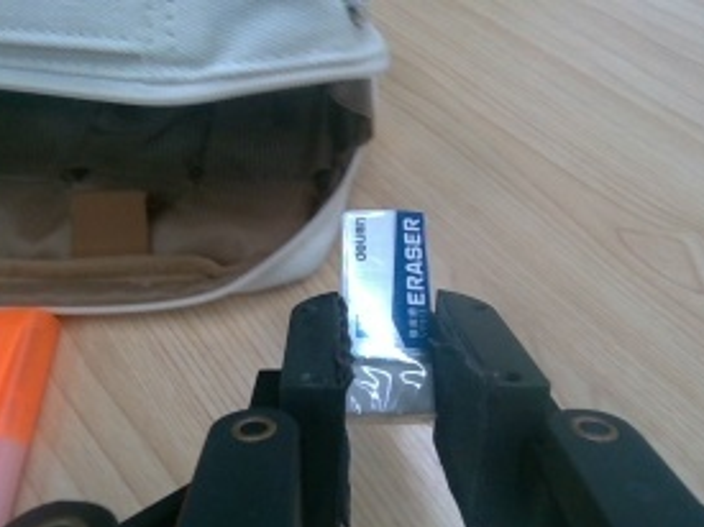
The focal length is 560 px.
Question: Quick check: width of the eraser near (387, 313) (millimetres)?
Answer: About 14mm

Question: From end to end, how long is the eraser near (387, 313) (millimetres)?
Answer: About 35mm

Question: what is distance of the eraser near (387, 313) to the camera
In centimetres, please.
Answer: About 9.2cm

